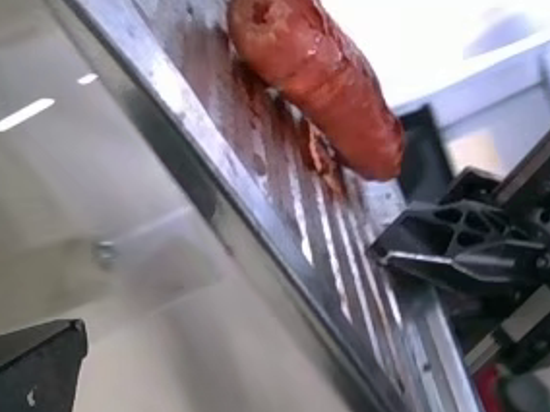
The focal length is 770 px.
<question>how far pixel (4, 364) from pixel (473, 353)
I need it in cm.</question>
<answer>~19.0 centimeters</answer>
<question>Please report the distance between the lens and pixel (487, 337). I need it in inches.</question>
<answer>~9.4 inches</answer>
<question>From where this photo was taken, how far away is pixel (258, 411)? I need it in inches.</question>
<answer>~13.7 inches</answer>
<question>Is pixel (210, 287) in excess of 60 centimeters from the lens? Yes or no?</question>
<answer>no</answer>
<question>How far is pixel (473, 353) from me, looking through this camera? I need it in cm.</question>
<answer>~24.0 centimeters</answer>
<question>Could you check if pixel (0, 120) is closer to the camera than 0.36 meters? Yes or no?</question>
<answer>yes</answer>
